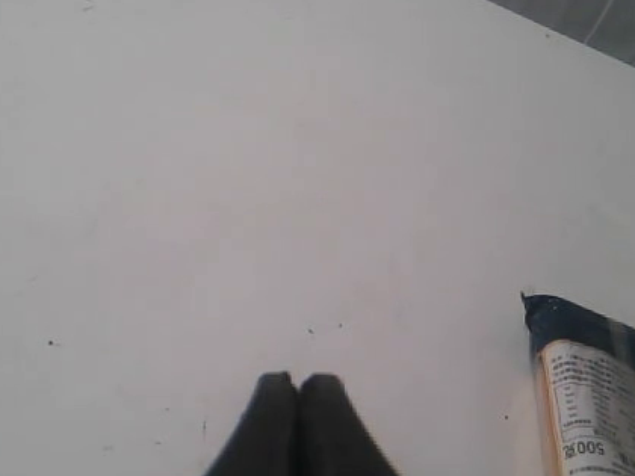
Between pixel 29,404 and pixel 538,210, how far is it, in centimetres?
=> I'd say 30.8 centimetres.
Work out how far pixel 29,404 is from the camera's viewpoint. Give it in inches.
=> That's 9.9 inches.
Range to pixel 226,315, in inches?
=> Somewhere near 12.1 inches.
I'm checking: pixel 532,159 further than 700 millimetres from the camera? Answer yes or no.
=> No.
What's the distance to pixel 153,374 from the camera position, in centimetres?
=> Maybe 27.6 centimetres.
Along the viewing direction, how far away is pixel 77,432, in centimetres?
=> Looks like 25.1 centimetres.
